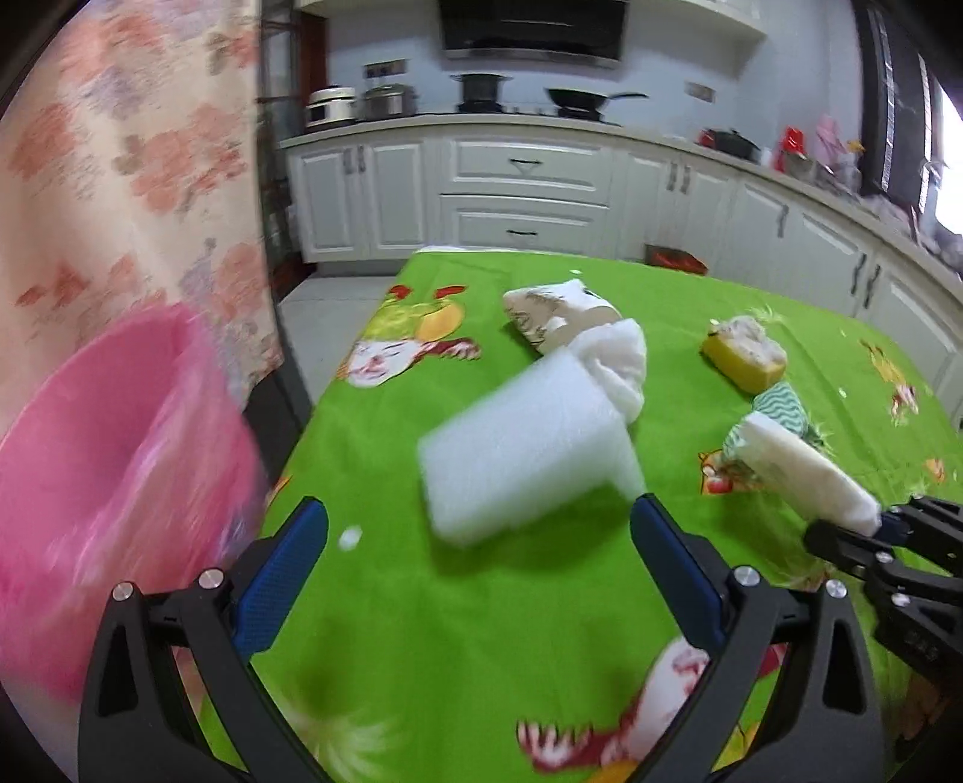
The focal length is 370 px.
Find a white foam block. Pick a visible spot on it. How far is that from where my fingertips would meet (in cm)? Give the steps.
Where the fingertips would meet: at (478, 493), depth ~ 13.1 cm
White foam block: at (546, 438), depth ~ 13.8 cm
Ahead = object depth - fingertip depth = 13.8 - 13.1 = 0.7 cm
Right of the fingertips ~ 2.6 cm
Down from the fingertips ~ -1.9 cm
Distance = sqrt(ahead**2 + right**2 + down**2) = sqrt(0.7**2 + 2.6**2 + (-1.9)**2) = 3.3 cm
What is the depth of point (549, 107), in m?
1.49
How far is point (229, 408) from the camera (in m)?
0.16
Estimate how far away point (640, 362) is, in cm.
19.4
